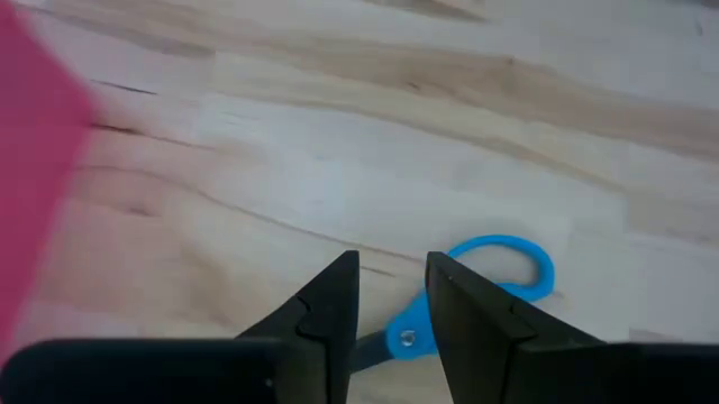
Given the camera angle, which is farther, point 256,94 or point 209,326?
point 256,94

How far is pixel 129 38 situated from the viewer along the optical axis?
18.2 centimetres

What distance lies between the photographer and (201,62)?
181 millimetres

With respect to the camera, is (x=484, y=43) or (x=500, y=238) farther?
(x=484, y=43)

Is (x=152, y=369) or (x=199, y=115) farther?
(x=199, y=115)

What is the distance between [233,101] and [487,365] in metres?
0.160

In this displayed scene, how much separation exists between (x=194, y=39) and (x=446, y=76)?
0.421 feet

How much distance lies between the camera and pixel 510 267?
16.4cm

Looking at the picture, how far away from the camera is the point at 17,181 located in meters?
0.137

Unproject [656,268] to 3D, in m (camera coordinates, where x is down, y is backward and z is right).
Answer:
(0.030, -0.165, 0.136)

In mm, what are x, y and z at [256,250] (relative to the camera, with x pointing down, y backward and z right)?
(21, -162, -46)

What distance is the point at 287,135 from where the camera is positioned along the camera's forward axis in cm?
17.4

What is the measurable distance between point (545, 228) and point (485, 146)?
47 millimetres

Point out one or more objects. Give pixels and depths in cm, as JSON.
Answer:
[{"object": "blue-handled scissors", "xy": [544, 275], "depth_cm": 16.1}]

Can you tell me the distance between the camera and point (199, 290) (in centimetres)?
15.8

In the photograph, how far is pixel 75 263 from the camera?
15.9cm

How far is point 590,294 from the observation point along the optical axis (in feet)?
0.532

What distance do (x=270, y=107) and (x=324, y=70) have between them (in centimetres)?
3.3
